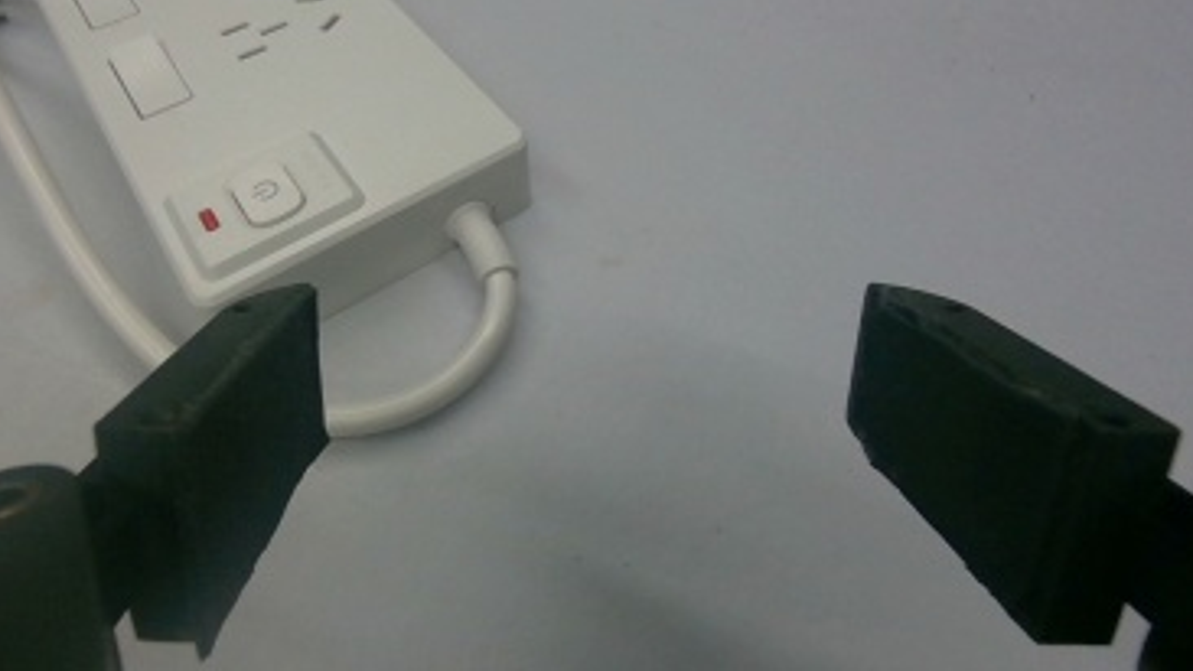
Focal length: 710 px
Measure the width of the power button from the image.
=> 0.011 metres.
